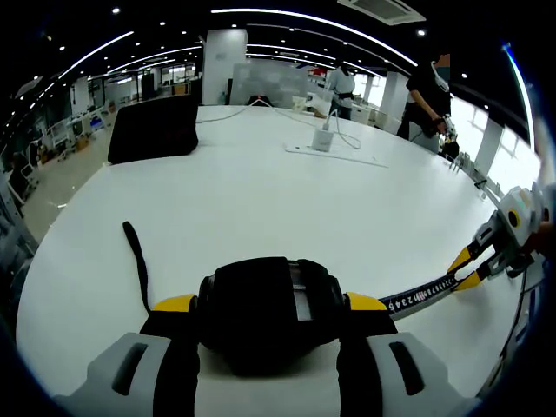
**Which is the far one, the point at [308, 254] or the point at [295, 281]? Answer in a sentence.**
Of the point at [308, 254] and the point at [295, 281], the one farther from the camera is the point at [308, 254].

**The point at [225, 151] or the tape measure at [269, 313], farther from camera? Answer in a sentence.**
Of the point at [225, 151] and the tape measure at [269, 313], the one sitting further away is the point at [225, 151].

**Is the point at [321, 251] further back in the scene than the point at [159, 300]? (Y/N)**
Y

